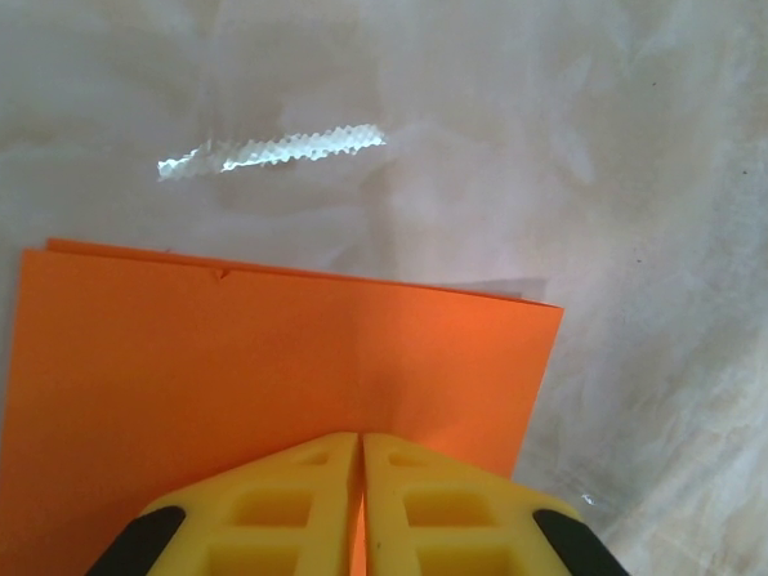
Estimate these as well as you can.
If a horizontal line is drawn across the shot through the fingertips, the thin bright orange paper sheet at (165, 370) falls above it.
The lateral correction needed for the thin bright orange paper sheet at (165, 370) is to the left.
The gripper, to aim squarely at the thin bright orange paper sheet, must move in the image up.
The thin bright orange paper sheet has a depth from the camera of 0.071 m.
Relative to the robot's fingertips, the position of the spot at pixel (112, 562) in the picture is lower.
